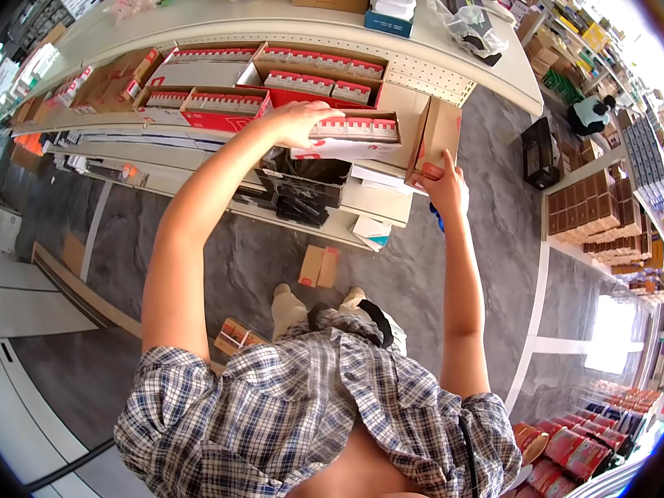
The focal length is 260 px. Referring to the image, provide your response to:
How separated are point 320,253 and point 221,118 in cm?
98.6

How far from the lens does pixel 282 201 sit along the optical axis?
127.8cm

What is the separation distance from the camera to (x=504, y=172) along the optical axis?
1.657m

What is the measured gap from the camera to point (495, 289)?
4.989 ft

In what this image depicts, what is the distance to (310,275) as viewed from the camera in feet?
4.522

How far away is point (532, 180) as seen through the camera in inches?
63.79

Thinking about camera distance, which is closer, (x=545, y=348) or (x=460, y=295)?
(x=460, y=295)

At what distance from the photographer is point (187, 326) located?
0.225 meters

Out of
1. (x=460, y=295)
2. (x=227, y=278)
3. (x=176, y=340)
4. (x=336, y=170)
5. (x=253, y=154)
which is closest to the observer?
(x=176, y=340)

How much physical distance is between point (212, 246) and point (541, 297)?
251.2 centimetres

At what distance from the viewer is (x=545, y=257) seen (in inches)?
63.08

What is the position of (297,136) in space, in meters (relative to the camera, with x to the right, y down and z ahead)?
(-0.056, -0.186, 0.387)

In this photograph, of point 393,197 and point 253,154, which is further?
point 393,197

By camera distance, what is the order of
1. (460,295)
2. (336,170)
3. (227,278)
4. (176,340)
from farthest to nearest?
(227,278) → (336,170) → (460,295) → (176,340)

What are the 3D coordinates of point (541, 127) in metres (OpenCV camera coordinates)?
(1.783, -1.000, 1.405)

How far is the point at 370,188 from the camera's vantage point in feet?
3.071

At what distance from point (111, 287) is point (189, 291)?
1.972 m

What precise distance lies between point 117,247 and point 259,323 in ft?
4.544

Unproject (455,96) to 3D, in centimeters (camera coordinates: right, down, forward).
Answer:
(34.9, -42.0, 55.3)

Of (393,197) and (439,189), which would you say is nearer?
(439,189)

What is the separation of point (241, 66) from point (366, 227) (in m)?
1.011

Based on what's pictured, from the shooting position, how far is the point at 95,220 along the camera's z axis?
1450mm

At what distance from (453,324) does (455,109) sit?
0.474 metres
